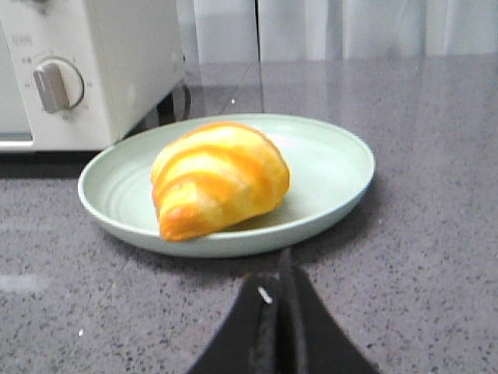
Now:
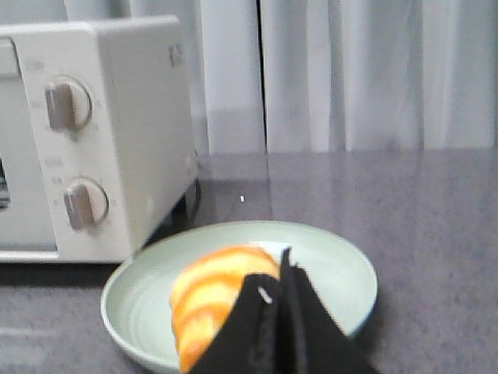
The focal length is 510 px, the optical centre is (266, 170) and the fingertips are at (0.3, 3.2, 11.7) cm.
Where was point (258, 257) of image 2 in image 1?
[247, 130]
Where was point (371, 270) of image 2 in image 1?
[368, 153]
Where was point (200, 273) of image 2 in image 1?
[184, 145]
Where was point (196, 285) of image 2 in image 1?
[179, 156]
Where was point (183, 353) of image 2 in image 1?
[163, 219]
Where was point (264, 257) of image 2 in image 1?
[253, 131]
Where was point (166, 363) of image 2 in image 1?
[146, 232]
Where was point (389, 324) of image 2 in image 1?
[386, 205]
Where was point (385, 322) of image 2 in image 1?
[382, 203]
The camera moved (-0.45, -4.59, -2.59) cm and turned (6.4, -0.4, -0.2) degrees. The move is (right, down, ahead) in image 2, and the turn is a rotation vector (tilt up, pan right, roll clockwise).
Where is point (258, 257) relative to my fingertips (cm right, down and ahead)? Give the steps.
In image 1: (247, 130)
Lens distortion: small
Without the rotation = (247, 130) rotated by (-6.4, 0.4, 0.2) degrees = (251, 187)
Shift in y = 187 - 257 = -70 px
Pixels from centre = 187 - 170 = 17 px
Depth = (focal length * move down - pixels from centre * move ahead) / shift = (510 * (-4.59) - 17 * (-2.59)) / (-70) = (-2340.9 - (-44.03)) / (-70) = -2296.87 / (-70) = 32.8 cm
Right of the camera = (x - centre x) * depth / focal length = (258 - 266) * 32.8 / 510 = -0.5 cm
Down from the camera = (y - centre y) * depth / focal length = (257 - 170) * 32.8 / 510 = 5.6 cm
From the fingertips = (right, down, depth) - fingertips = (-0.5, 5.6, 32.8) - (0.3, 3.2, 11.7) = (-0.8, 2.4, 21.1) cm
Between the fingers? no
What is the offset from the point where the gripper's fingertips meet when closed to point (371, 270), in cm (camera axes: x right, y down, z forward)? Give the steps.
In image 1: (368, 153)
Lens distortion: small
Without the rotation = (368, 153) rotated by (-6.4, 0.4, 0.2) degrees = (372, 210)
Shift in y = 210 - 270 = -60 px
Pixels from centre = 210 - 170 = 40 px
Depth = (focal length * move down - pixels from centre * move ahead) / shift = (510 * (-4.59) - 40 * (-2.59)) / (-60) = (-2340.9 - (-103.6)) / (-60) = -2237.3 / (-60) = 37.3 cm
Right of the camera = (x - centre x) * depth / focal length = (371 - 266) * 37.3 / 510 = 7.7 cm
Down from the camera = (y - centre y) * depth / focal length = (270 - 170) * 37.3 / 510 = 7.3 cm
From the fingertips = (right, down, depth) - fingertips = (7.7, 7.3, 37.3) - (0.3, 3.2, 11.7) = (7.4, 4.1, 25.6) cm
Between the fingers? no
